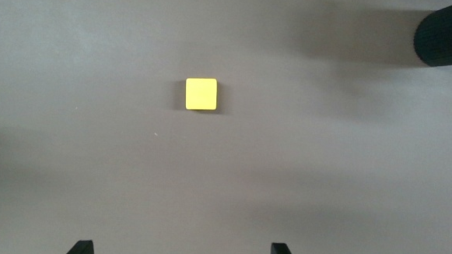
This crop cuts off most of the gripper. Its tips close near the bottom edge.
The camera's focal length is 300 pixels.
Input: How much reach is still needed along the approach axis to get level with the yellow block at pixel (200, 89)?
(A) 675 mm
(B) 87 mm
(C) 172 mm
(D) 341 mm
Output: (D)
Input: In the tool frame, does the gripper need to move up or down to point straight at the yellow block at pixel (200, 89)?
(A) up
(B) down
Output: (A)
